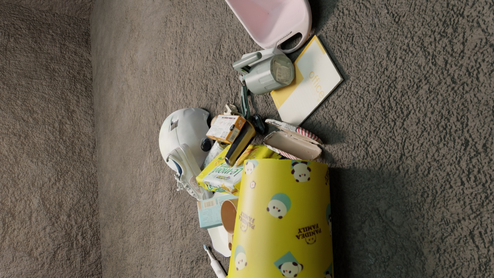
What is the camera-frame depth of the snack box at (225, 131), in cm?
99.3
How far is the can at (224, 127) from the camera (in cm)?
109.4
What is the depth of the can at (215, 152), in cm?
114.3
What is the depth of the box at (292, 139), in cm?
82.7
